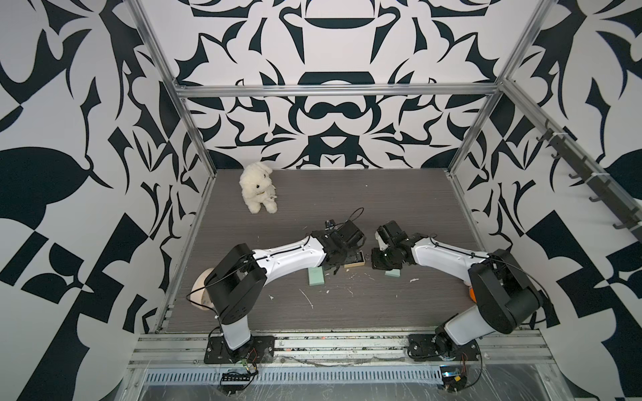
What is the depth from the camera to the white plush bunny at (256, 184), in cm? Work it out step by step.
Edge pixels: (253, 162), (260, 205)
True size ≈ 17.9 cm
Size in pixels = √((260 − 253)² + (205 − 162)²) = 44 px
Focal length ≈ 250 px
Depth = focal length × true size ÷ size in pixels = 250 × 17.9 ÷ 44 = 101.7 cm
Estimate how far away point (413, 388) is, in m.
0.701
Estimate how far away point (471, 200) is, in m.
1.149
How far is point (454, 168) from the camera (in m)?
1.242
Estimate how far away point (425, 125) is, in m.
1.089
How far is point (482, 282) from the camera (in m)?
0.457
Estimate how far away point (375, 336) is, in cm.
78.7
